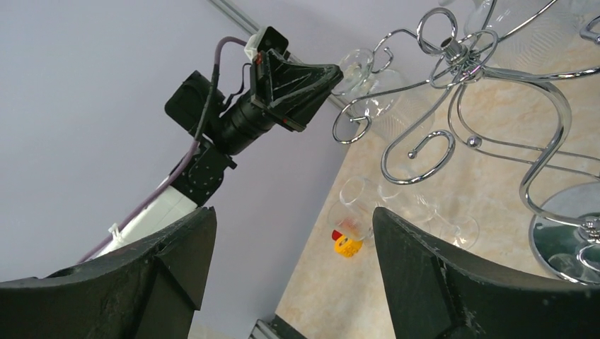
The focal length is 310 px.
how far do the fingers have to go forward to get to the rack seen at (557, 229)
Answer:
118 millimeters ahead.
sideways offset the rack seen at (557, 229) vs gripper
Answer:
From here, 344 millimeters to the right.
